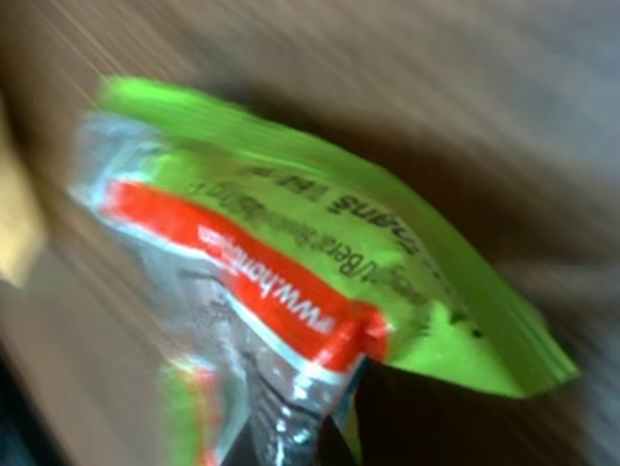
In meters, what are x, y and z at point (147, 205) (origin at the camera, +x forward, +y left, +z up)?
(0.111, 0.034, 0.006)

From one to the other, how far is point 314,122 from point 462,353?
7.5 cm

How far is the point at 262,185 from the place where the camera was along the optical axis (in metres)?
0.103

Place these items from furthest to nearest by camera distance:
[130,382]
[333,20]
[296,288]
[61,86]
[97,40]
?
[130,382]
[61,86]
[97,40]
[333,20]
[296,288]

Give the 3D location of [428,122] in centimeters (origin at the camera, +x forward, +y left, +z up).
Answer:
(11.7, -2.5, 2.4)

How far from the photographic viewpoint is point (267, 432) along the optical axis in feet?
0.248

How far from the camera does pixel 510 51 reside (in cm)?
10.3

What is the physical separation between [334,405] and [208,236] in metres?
0.039

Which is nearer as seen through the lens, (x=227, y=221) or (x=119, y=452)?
(x=227, y=221)

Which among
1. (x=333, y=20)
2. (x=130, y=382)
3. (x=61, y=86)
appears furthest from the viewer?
(x=130, y=382)

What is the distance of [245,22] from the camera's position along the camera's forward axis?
144 mm

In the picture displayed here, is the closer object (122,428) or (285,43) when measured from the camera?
(285,43)

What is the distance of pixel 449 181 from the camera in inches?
4.59

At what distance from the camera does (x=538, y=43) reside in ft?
0.325

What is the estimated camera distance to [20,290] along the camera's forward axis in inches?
12.14

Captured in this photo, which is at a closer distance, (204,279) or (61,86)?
(204,279)

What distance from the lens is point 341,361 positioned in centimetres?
7.8

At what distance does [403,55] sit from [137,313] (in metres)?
0.157

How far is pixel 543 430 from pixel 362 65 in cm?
9.0

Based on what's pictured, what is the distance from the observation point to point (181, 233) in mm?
104

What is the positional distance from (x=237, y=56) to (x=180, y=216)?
0.212 feet

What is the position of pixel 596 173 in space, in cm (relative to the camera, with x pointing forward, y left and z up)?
(9.8, -5.1, 1.1)
